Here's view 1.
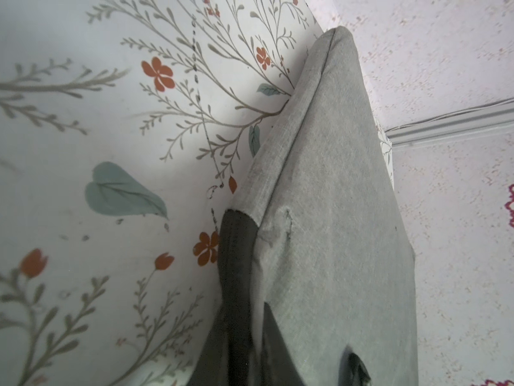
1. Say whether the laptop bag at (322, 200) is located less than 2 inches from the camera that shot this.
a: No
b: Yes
a
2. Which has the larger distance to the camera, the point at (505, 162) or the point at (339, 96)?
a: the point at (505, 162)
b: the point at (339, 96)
a
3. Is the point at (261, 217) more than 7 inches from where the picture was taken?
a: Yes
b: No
b
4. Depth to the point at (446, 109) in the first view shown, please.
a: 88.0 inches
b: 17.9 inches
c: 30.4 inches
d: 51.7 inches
b
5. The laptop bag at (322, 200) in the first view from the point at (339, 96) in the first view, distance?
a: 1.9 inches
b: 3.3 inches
b
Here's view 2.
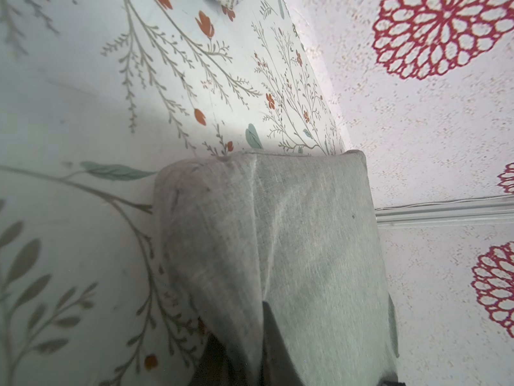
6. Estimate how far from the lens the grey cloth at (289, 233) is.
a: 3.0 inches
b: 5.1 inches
b
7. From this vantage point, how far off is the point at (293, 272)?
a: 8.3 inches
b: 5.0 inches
b
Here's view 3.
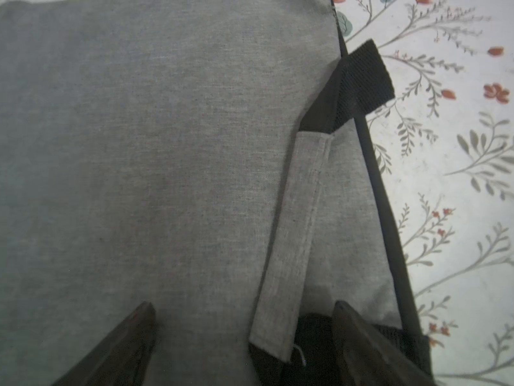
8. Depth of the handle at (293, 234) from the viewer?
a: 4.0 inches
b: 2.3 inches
a
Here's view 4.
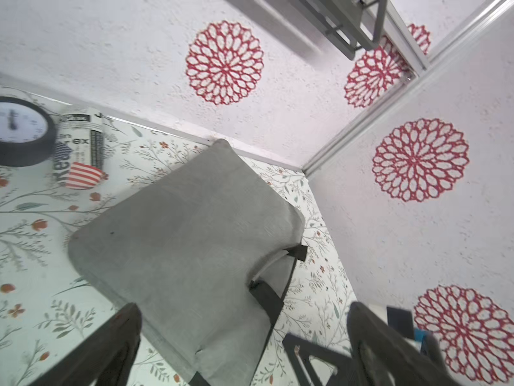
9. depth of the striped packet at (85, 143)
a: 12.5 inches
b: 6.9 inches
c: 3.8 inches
a
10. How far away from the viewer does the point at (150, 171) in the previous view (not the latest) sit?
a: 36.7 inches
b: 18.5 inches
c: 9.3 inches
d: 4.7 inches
d
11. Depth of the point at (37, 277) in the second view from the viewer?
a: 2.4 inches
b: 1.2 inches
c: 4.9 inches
a
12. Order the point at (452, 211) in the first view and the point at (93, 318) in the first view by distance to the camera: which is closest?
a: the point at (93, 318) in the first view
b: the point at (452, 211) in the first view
a
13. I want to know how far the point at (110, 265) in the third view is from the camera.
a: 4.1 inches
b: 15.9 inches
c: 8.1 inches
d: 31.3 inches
a
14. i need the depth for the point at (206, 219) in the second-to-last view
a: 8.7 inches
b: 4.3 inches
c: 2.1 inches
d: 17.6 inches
b
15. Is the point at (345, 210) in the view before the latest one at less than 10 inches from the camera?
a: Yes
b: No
a
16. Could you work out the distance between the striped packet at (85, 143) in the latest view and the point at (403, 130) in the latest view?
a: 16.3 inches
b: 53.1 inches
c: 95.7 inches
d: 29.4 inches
d
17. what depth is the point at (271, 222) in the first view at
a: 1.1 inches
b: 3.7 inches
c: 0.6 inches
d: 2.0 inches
b
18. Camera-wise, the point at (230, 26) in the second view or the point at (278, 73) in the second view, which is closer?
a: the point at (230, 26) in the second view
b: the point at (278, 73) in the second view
a
